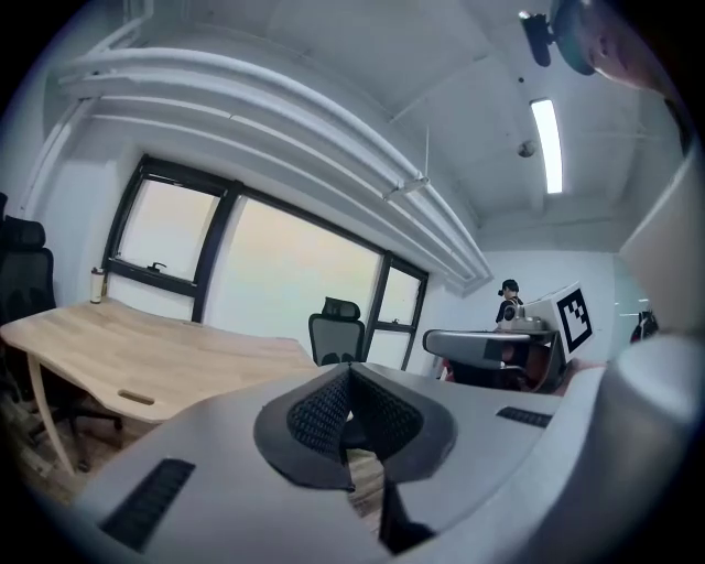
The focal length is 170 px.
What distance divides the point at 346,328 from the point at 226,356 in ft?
2.80

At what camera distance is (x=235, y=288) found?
114.4 centimetres

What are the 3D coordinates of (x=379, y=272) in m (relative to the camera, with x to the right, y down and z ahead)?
(0.352, -0.106, 1.871)

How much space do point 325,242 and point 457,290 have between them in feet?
7.36

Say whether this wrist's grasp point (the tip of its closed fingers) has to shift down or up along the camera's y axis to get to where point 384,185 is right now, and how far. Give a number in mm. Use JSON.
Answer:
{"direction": "up", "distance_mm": 764}

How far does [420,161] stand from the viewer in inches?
64.34

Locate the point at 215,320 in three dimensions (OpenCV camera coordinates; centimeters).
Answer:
(-102.5, 29.4, 106.0)

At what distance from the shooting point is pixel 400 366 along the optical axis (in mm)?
2147

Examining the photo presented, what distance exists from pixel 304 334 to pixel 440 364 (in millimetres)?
1954

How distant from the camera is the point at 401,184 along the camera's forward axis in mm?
1062

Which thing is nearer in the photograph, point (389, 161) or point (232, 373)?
point (232, 373)

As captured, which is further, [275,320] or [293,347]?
[275,320]

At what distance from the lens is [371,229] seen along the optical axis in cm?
142.8

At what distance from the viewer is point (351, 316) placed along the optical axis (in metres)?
1.33

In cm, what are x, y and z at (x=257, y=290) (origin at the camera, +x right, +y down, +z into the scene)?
(-73.3, 6.7, 123.2)

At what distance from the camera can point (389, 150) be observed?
31.23 inches

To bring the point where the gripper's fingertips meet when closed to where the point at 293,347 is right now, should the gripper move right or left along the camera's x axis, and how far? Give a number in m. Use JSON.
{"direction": "left", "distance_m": 0.354}

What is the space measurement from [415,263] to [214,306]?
222.4cm

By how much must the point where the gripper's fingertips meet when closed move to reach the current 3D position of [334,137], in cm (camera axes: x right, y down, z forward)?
(-8.9, -88.0, 65.6)

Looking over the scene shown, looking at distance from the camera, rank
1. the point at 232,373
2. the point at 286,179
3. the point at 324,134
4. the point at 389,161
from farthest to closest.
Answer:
the point at 286,179
the point at 389,161
the point at 324,134
the point at 232,373

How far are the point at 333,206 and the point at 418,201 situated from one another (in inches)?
26.09

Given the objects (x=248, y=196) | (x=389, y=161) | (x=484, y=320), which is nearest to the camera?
(x=389, y=161)

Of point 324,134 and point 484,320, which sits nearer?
point 324,134

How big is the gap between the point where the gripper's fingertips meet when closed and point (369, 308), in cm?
175.6

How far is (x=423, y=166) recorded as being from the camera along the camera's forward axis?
1.67 metres

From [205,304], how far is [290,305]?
67.4cm

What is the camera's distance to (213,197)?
988 millimetres
